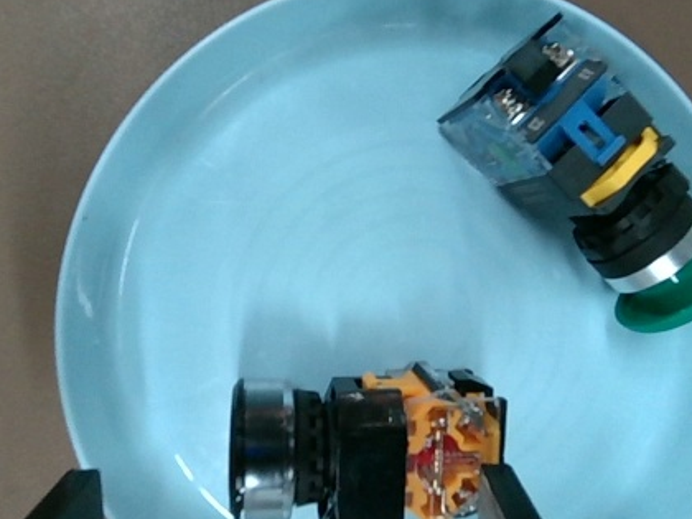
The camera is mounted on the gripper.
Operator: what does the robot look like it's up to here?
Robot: it seems to be reaching for or picking up the switch with the orange section.
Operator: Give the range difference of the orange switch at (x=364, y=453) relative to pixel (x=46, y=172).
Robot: Estimated -0.023 meters.
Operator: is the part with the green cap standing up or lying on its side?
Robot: lying on its side
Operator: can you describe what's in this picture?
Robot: a light blue plate sits on a brown surface with two electrical switches on it. one at the upper right has a green cap and a blue and yellow body, and the one at the bottom has a black and silver head with an orange section. dark gripper tips show along the bottom edge.
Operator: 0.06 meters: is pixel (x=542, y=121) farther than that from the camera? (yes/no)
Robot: yes
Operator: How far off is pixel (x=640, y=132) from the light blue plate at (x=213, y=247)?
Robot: They're about 0.112 meters apart.
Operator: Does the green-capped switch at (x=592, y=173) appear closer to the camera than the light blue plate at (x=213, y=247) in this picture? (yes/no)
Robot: yes
